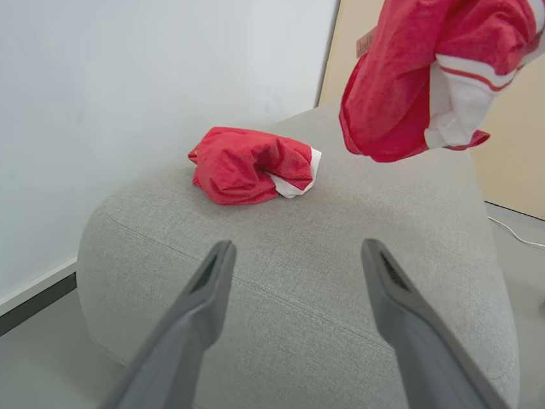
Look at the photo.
If you measured straight from the surface at column 348, row 361 to the surface at column 85, row 125 with a ruler, what would you get in meters?

0.59 meters.

Is the surface at column 467, row 118 less than 0.37 meters from the camera?

Yes.

Give me the depth of the surface at column 540, row 345. (in meters)

0.82 meters.

How far does the camera sit from the surface at column 83, row 93 in meters?

0.57 meters.

Depth of the surface at column 85, row 125 minus depth of the surface at column 298, row 224 in meters?

0.22 meters.

Could you estimate how far the surface at column 82, row 368 is from the camera in meters?

0.54 meters.

Estimate the distance from the camera to the surface at column 348, row 361. (in meters)

0.28 meters.

how far the surface at column 82, row 368 from the surface at column 298, row 224
(in meters)

0.47 meters.

